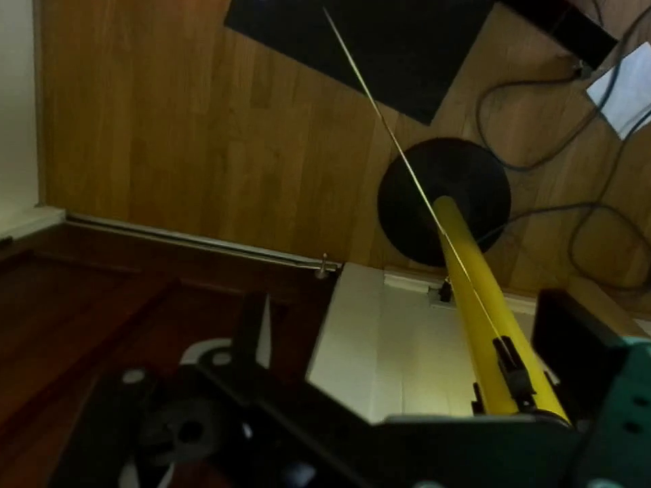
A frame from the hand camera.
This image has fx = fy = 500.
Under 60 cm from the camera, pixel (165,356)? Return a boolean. False
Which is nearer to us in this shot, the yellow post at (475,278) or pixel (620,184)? yellow post at (475,278)
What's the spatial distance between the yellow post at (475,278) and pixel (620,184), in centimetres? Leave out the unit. 83.5
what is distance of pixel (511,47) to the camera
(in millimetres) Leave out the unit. 1233
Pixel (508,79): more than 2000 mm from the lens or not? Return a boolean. False
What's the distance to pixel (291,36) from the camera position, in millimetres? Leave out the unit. 1290
